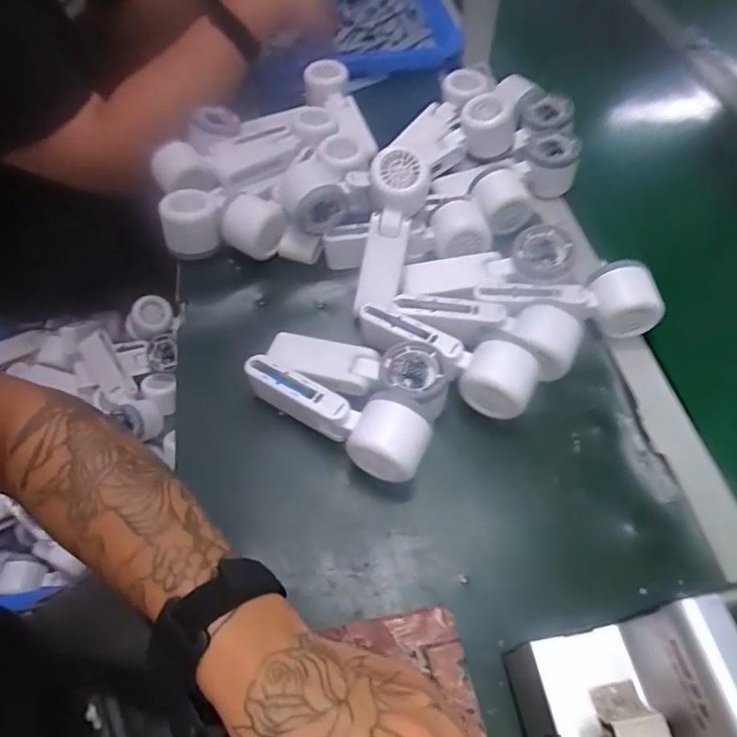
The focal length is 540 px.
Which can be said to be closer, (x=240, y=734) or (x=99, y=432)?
(x=240, y=734)

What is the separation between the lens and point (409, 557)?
0.411 m

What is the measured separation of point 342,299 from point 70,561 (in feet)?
1.647

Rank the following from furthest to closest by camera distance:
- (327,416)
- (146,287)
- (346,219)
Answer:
(146,287)
(346,219)
(327,416)

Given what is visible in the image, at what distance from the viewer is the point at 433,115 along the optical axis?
0.648 meters

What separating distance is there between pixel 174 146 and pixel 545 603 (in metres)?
0.562

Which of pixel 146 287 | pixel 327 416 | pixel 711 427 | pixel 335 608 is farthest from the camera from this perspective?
pixel 711 427

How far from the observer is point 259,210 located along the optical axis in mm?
553

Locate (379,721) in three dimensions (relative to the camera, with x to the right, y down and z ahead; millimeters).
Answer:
(5, 159, 243)

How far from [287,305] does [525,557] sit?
0.324 m

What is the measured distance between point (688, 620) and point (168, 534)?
0.272 meters

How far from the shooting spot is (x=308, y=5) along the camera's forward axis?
64.7cm

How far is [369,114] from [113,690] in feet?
2.512

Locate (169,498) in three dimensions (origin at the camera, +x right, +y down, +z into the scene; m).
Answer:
(-0.121, 0.079, 0.327)

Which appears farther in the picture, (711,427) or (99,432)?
(711,427)

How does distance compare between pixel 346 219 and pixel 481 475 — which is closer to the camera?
pixel 481 475

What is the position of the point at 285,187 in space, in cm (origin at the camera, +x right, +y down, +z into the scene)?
(-8.7, -18.9, 56.3)

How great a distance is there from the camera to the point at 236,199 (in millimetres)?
553

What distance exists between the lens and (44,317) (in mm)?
848

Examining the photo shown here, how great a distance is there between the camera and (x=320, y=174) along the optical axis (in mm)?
563

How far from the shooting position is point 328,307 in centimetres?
54.4

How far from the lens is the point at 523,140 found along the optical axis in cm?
65.2

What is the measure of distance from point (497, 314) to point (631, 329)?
0.126 metres
